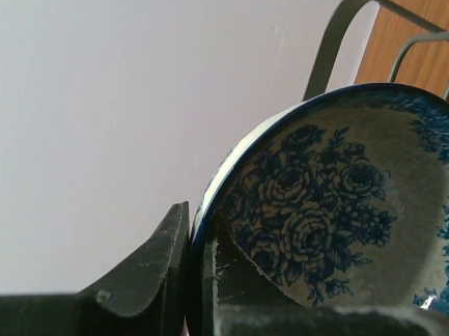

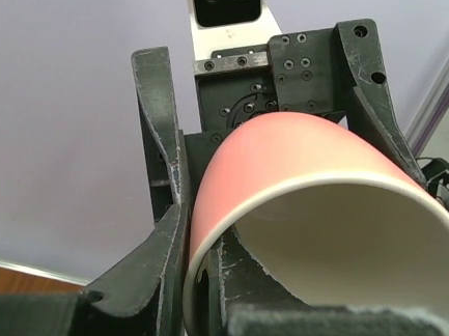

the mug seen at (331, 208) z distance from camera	17.7 cm
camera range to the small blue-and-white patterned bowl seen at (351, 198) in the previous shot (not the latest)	16.1 cm
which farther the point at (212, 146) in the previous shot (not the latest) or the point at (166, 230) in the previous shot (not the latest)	the point at (212, 146) in the previous shot (not the latest)
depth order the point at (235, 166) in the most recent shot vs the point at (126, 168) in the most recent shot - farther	the point at (126, 168) in the most recent shot
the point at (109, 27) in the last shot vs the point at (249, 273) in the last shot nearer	the point at (249, 273) in the last shot
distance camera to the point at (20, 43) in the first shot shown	40.0 cm
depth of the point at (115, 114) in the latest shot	69.0 cm
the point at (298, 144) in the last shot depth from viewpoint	12.6 cm
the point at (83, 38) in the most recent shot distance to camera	63.2 cm
